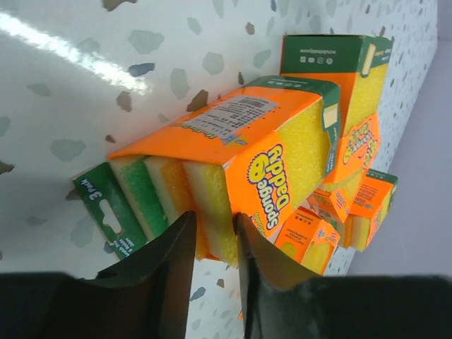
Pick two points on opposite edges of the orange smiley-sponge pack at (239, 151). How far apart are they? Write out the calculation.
Physical span ≈ 9.3 cm
Edge pixels: (213, 102), (279, 228)
Span in pixels = √((279 - 213)² + (228 - 102)²) = 142 px
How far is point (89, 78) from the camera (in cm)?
13.0
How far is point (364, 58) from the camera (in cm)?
19.1
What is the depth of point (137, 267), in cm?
7.7
